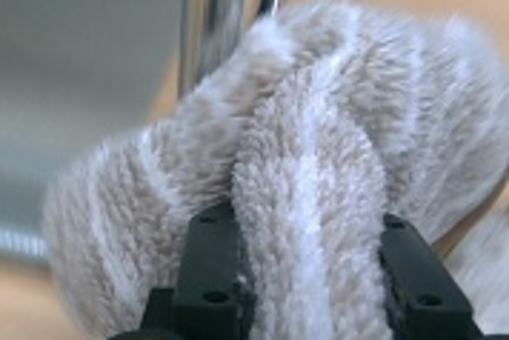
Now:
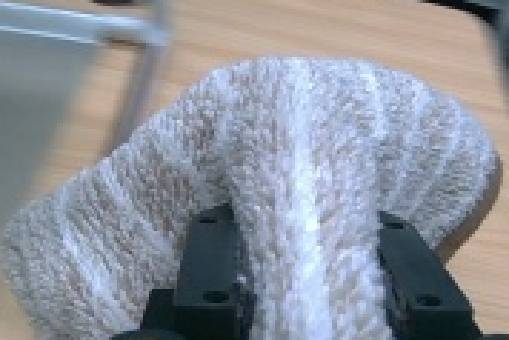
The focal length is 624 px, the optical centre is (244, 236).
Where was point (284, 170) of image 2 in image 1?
moved
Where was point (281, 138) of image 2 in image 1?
moved
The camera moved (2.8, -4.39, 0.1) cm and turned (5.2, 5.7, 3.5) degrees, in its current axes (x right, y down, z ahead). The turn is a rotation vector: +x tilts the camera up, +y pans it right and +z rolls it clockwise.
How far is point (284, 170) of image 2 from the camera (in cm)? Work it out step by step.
In image 1: it moved, so can't triangulate
Depth by eye ≈ 10.8 cm
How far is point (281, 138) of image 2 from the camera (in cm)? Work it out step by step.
In image 1: it moved, so can't triangulate
Depth by eye ≈ 11.7 cm
